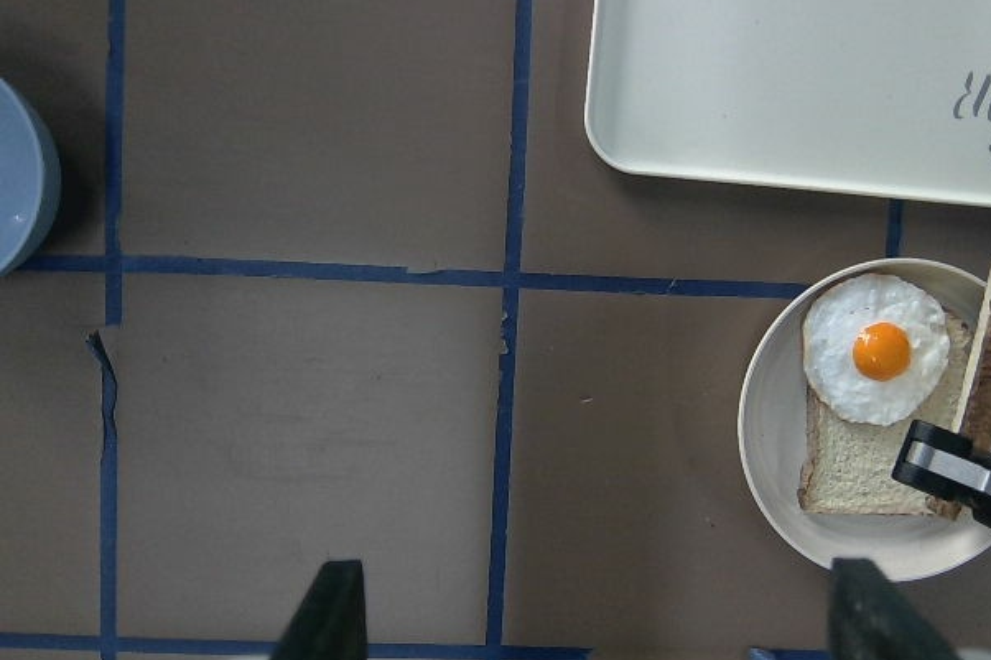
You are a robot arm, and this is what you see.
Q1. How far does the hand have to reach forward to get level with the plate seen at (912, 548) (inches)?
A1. ~12.1 in.

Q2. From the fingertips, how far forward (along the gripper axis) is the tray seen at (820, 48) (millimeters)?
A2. ~334 mm.

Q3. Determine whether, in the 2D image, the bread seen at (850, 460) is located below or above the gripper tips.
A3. Above.

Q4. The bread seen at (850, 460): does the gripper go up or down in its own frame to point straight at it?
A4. Down.

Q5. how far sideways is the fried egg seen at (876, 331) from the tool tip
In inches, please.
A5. 7.4 in right.

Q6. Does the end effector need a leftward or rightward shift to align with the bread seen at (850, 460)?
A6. Right.

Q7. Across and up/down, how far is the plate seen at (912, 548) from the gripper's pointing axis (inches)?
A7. 8.8 in right, then 5.1 in down.

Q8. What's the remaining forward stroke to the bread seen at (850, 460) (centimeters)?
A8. ~30.4 cm.

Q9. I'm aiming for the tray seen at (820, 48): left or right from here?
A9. Right.

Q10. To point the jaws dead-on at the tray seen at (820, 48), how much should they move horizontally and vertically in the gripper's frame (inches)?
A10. 6.4 in right, then 7.1 in up.

